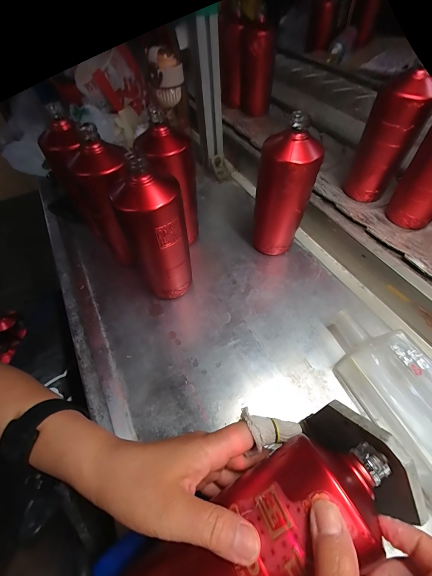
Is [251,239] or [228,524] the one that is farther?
[251,239]

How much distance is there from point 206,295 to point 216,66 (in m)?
0.468

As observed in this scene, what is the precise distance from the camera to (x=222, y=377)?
352 mm

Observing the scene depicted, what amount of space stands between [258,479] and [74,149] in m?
0.460

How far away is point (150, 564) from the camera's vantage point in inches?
7.56

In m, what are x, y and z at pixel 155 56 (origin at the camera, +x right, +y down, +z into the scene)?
(-0.116, -0.444, 0.499)

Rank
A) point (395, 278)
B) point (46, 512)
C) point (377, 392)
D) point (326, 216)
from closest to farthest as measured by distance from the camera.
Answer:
point (46, 512)
point (377, 392)
point (395, 278)
point (326, 216)

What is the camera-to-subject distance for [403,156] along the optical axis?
45.5 cm

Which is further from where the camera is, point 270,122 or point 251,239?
point 270,122

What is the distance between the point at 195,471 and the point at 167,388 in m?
0.163

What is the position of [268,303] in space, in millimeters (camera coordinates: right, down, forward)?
(86, 26, 424)

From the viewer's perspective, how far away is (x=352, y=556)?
0.461 ft

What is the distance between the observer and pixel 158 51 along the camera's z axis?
50.8 centimetres

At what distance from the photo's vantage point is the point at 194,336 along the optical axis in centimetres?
38.8

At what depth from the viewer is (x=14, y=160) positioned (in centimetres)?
67.2

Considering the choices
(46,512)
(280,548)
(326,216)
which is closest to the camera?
(280,548)

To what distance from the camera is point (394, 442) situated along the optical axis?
0.634 ft

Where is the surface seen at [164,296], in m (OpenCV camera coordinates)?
(-0.083, 0.013, 0.417)

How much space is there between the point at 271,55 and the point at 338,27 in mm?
830

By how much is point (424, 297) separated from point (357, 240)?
0.130 metres

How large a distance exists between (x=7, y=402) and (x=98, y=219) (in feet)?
0.911

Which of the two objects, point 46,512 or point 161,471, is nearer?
point 161,471

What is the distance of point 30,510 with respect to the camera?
0.214 meters
